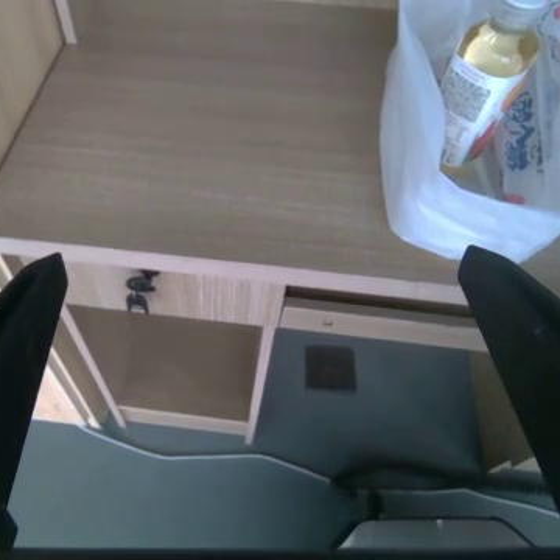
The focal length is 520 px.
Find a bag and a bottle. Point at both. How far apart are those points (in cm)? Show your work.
Bag: at (540, 168), depth ≈ 46.2 cm
Bottle: at (495, 55), depth ≈ 42.8 cm
Offset across the image ≈ 10.6 cm
Depth offset = 46.2 − 42.8 = 3.4 cm
Distance = √(offset across the image² + depth offset²) = √(10.6² + 3.4²) = 11.1 cm
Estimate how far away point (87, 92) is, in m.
0.594
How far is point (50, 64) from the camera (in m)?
0.616
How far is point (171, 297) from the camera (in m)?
0.543
